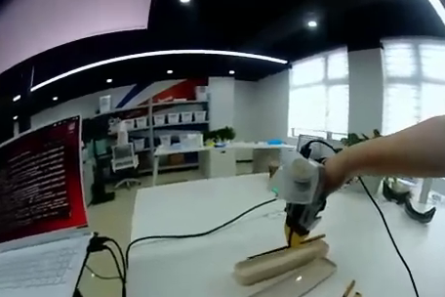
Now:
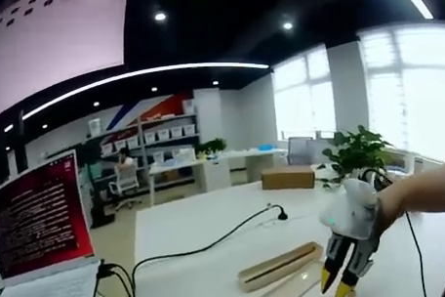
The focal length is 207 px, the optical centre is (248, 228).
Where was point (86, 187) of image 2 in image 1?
[89, 162]
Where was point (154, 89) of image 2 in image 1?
[170, 71]
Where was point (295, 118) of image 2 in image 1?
[307, 117]
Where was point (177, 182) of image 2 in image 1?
[181, 167]
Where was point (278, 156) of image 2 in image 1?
[286, 152]
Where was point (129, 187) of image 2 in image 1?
[132, 165]
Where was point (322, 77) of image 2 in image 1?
[340, 79]
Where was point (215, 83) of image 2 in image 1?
[231, 72]
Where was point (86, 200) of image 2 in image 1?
[87, 175]
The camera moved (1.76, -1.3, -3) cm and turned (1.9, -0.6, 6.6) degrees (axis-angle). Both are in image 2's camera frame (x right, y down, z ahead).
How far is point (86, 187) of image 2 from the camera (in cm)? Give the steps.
In image 1: (89, 162)
Lens distortion: too large to triangulate
Estimated depth ≈ 313.3 cm
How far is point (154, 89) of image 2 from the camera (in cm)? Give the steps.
In image 1: (170, 71)
Lens distortion: too large to triangulate
Estimated depth ≈ 422.0 cm
